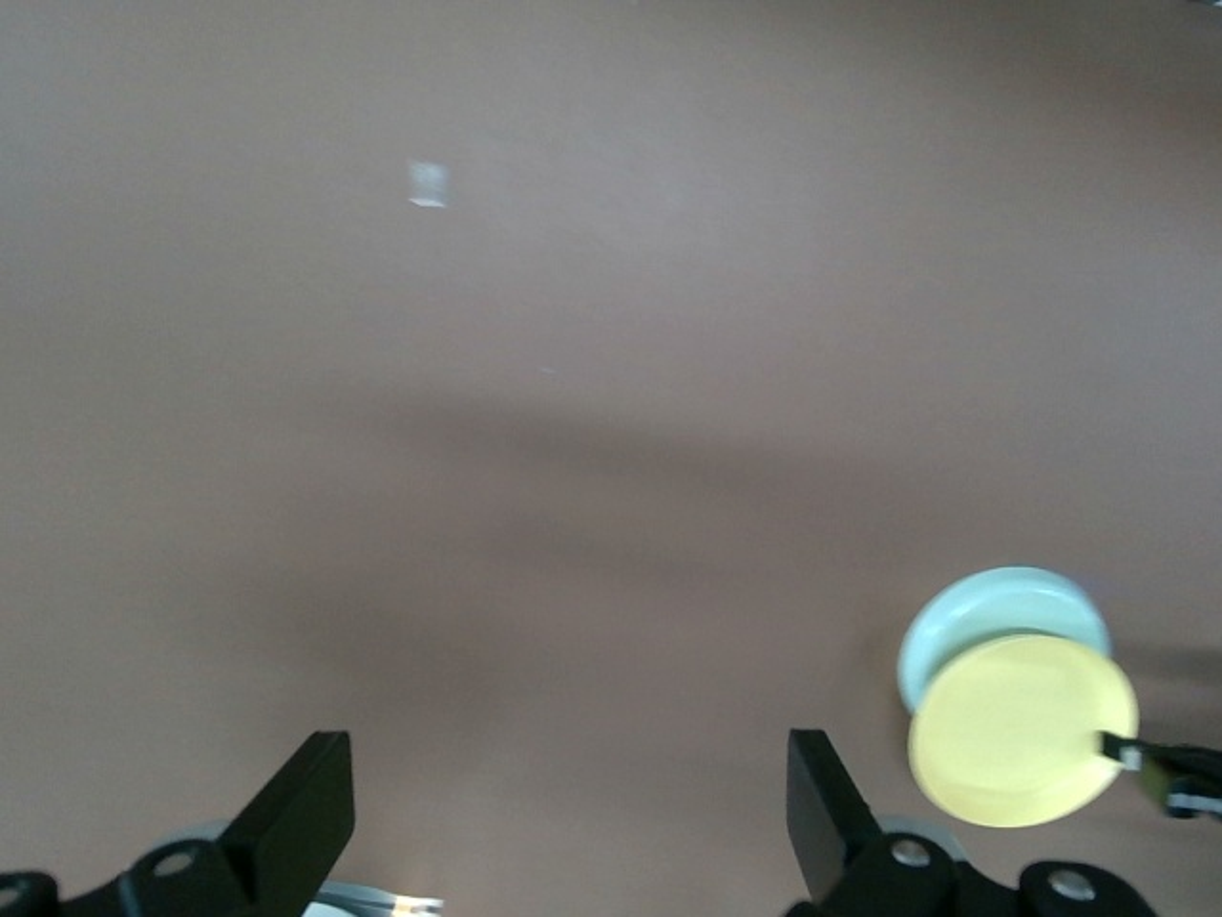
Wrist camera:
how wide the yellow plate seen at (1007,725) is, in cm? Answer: 19.4
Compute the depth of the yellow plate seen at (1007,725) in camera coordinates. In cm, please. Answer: 63.9
